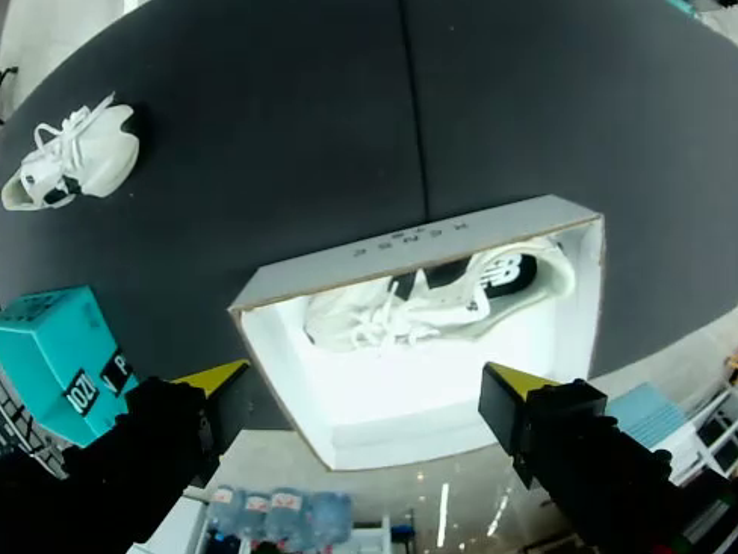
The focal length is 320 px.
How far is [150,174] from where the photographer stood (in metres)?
0.33

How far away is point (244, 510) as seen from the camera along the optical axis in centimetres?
181.5

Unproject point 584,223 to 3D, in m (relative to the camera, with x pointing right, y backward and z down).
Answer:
(0.203, -0.248, -0.046)

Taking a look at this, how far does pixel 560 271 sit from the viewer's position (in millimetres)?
266

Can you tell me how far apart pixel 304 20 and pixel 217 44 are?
10.8 centimetres

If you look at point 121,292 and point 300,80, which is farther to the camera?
point 121,292

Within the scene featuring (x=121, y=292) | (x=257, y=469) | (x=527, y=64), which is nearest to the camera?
(x=527, y=64)

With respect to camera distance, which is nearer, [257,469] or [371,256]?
[371,256]

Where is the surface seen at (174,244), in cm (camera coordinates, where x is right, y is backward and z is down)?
(-25.8, -36.7, -3.8)

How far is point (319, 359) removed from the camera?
422 mm

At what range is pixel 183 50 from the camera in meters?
0.27

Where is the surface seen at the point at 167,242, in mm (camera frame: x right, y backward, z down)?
(-271, -366, -40)

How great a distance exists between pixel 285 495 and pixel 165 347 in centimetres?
206.2

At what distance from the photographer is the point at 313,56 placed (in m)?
0.28

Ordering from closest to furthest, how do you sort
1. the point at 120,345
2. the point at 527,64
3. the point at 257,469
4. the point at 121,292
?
the point at 527,64 < the point at 121,292 < the point at 120,345 < the point at 257,469

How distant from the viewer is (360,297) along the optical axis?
298 mm

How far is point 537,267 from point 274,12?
16.06 inches

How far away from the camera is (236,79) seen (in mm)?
287

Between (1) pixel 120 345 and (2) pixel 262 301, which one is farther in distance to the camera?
(1) pixel 120 345

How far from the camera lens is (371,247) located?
33.7 centimetres

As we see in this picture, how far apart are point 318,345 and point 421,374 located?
17.4cm

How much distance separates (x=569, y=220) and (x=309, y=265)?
26.8 cm

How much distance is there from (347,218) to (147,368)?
0.46 meters
